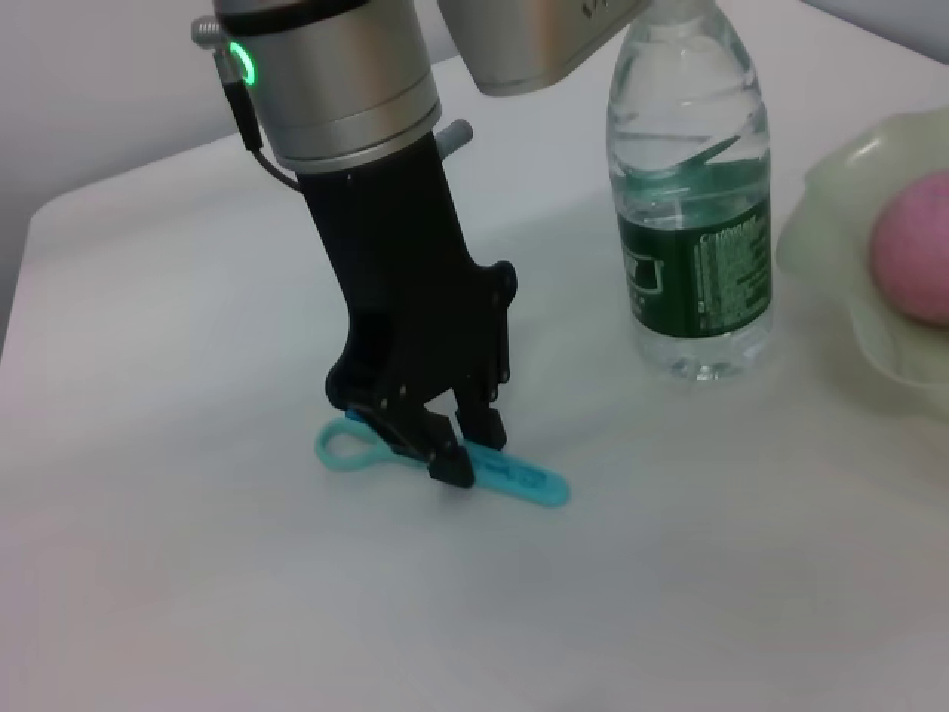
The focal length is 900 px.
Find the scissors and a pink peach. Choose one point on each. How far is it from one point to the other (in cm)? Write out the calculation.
Scissors: pixel (512, 475), depth ≈ 36.2 cm
Pink peach: pixel (920, 245), depth ≈ 35.4 cm
Gap across the image ≈ 18.3 cm
Depth gap = 36.2 − 35.4 = 0.8 cm
Distance = √(gap across the image² + depth gap²) = √(18.3² + 0.8²) = 18.3 cm
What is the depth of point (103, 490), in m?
0.42
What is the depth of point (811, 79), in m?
0.57
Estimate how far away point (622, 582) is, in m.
0.32
